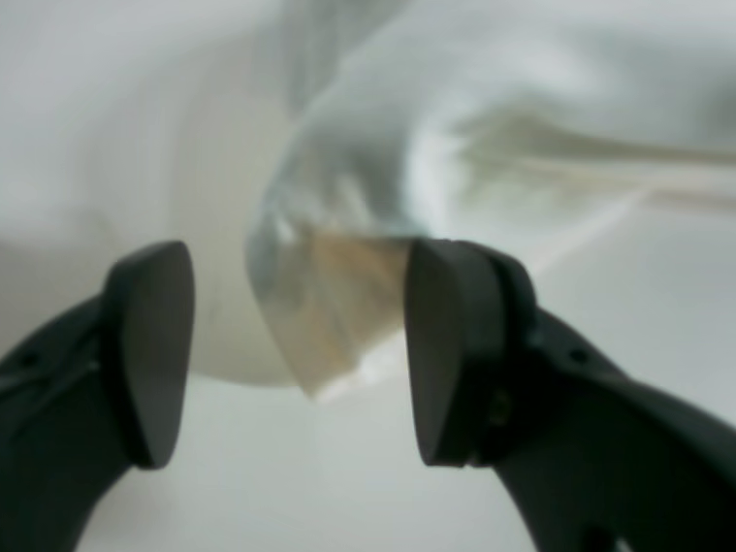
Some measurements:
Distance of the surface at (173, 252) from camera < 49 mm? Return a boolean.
False
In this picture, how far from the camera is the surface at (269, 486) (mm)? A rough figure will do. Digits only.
153
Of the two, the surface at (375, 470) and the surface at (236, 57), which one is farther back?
surface at (236, 57)
